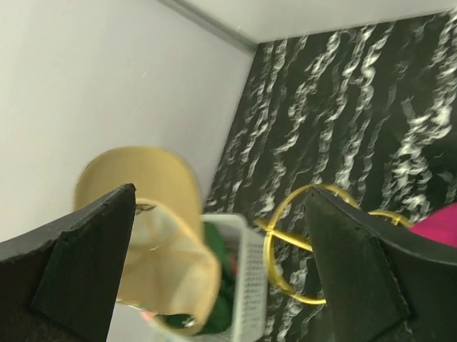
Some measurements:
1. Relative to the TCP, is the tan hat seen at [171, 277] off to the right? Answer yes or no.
no
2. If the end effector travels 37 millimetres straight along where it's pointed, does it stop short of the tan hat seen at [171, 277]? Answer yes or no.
yes
